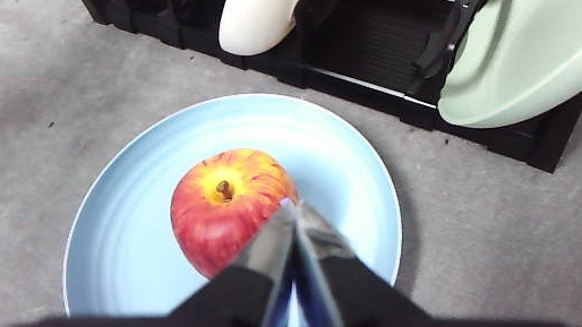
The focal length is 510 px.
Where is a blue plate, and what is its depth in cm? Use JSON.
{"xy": [126, 265], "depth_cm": 31.7}
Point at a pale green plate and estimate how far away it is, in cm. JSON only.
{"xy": [566, 14], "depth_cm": 30.1}
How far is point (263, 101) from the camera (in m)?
0.357
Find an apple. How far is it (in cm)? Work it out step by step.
Position in the image: (232, 191)
Endpoints: (179, 243), (272, 159)
Size in the image = sqrt((272 - 179)**2 + (243 - 159)**2) = 125 px
Physical size ~ 6.4 cm
Distance = focal length * physical size / size in the image = 510 * 6.4 / 125 = 26.1 cm
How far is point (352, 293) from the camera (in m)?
0.087
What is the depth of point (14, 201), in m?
0.364
